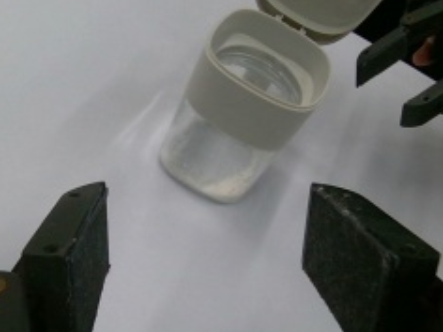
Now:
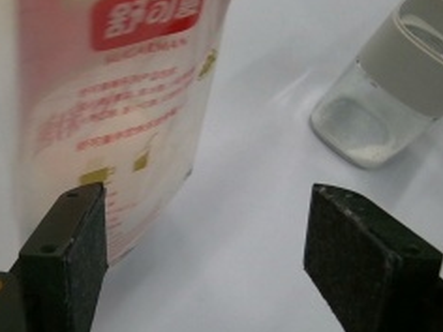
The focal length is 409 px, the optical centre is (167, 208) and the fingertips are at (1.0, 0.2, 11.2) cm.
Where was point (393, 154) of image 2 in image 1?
[250, 186]
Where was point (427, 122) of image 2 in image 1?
[271, 154]
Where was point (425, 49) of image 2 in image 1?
[245, 85]
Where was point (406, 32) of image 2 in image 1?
[224, 67]
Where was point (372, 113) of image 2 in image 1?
[222, 144]
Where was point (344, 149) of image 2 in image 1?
[199, 186]
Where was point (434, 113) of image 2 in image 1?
[274, 147]
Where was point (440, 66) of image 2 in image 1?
[264, 101]
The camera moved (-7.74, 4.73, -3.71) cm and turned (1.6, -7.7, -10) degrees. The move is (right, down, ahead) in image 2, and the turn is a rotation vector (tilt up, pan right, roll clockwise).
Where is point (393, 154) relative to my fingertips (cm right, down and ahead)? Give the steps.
Match in image 1: (250, 186)
Lens distortion: small
Without the rotation = (250, 186) rotated by (-1.6, 7.7, 10) degrees = (311, 217)
Shift in x = 311 − 393 = -82 px
Pixels from centre = 311 − 167 = 144 px
Depth = (focal length × move right − pixels from centre × move ahead) ÷ shift = (409 × (-7.74) − 144 × (-3.71)) ÷ (-82) = (-3165.66 − (-534.24)) ÷ (-82) = -2631.42 ÷ (-82) = 32.1 cm
Right of the camera ≈ 17.9 cm
Down from the camera ≈ -4.3 cm
From the fingertips = (right, down, depth) − fingertips = (17.9, -4.3, 32.1) − (1.0, 0.2, 11.2) = (16.9, -4.5, 20.9) cm
Is that point where the fingertips would close? no
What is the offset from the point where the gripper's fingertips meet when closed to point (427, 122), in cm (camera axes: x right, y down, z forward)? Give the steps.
Match in image 1: (271, 154)
Lens distortion: small
Without the rotation = (271, 154) rotated by (-1.6, 7.7, 10) degrees = (339, 188)
Shift in x = 339 − 427 = -88 px
Pixels from centre = 339 − 167 = 172 px
Depth = (focal length × move right − pixels from centre × move ahead) ÷ shift = (409 × (-7.74) − 172 × (-3.71)) ÷ (-88) = (-3165.66 − (-638.12)) ÷ (-88) = -2527.54 ÷ (-88) = 28.7 cm
Right of the camera ≈ 18.4 cm
Down from the camera ≈ -6.1 cm
From the fingertips = (right, down, depth) − fingertips = (18.4, -6.1, 28.7) − (1.0, 0.2, 11.2) = (17.4, -6.3, 17.5) cm
Is that point where the fingertips would close? no
